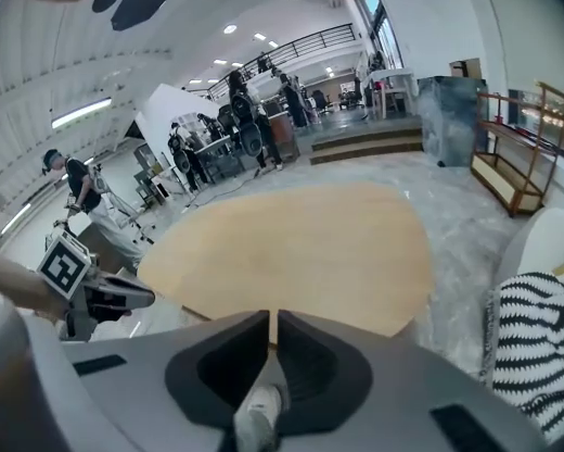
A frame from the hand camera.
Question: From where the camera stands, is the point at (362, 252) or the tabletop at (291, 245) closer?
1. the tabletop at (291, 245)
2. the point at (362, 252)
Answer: 2

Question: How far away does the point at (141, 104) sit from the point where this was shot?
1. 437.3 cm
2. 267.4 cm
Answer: 2

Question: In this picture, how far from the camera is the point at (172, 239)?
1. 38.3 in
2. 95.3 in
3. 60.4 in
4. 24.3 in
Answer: 4

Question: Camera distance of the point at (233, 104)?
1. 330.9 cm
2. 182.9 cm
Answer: 2

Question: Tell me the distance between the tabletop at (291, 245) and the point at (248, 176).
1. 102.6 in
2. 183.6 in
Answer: 1

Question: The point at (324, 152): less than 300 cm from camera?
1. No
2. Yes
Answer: 2

